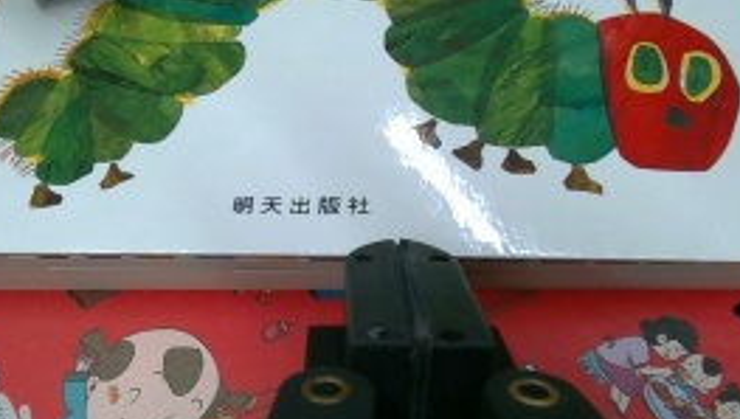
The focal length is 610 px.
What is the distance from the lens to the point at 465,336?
7.0 cm

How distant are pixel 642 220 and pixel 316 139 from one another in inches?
2.41

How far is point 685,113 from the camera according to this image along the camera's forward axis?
12.2cm

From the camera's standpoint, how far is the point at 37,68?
0.127 meters

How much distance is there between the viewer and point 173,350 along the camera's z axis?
11.2 centimetres

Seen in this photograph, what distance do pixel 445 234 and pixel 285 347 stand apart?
0.038 m

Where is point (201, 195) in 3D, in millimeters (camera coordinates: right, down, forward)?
(-32, -3, 114)

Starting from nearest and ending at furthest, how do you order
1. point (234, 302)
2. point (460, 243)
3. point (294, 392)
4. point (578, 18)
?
point (294, 392) < point (460, 243) < point (234, 302) < point (578, 18)

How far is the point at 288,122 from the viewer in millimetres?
123

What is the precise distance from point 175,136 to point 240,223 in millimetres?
26

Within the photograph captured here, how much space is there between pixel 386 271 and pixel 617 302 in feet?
0.169

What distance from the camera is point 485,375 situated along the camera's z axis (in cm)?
6.9

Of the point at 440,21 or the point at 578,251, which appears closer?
the point at 578,251

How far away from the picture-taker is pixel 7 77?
12.6cm

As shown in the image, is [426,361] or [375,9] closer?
[426,361]

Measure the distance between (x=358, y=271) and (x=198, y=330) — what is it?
0.147 feet

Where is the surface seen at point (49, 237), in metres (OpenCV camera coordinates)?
(-0.058, 0.005, 0.107)

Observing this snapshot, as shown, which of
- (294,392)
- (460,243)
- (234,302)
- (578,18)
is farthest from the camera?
(578,18)

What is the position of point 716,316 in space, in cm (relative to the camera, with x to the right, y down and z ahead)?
(6.2, 1.9, 11.1)

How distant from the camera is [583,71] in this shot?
12.9 cm

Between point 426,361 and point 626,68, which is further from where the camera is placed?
point 626,68

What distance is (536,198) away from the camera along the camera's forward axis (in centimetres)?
11.2
